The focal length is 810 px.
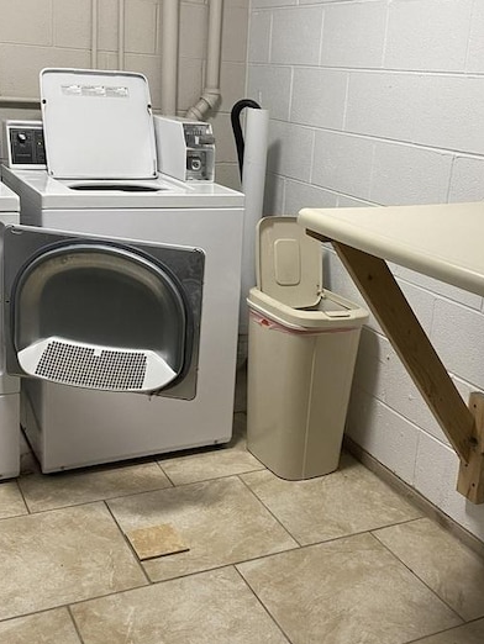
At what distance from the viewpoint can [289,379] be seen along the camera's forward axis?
2.72 metres

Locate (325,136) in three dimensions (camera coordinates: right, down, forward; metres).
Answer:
(0.32, -0.71, 3.05)

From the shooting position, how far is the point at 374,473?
2.90 m

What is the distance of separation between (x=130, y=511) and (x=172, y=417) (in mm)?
409

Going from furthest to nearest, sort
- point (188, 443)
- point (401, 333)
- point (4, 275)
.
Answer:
point (188, 443) > point (4, 275) > point (401, 333)

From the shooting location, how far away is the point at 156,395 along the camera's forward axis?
98.6 inches

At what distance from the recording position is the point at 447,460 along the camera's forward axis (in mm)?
2511

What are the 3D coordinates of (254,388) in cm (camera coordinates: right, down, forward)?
(5, 24, 290)

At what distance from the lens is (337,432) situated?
283 centimetres

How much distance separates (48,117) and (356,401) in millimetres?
1534

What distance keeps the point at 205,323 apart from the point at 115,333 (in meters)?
0.38

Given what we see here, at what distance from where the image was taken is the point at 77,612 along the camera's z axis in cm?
212

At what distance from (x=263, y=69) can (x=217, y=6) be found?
13.0 inches

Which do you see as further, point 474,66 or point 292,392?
point 292,392

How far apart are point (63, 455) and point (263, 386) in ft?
2.34

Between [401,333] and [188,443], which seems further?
[188,443]

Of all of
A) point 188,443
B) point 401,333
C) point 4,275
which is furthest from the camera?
point 188,443

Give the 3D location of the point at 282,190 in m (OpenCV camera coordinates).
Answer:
(0.17, -0.56, 3.42)

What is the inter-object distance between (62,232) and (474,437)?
134 cm

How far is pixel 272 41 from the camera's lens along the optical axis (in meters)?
3.40

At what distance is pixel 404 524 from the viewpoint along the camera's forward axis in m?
2.57

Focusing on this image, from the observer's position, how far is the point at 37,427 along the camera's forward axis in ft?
9.26
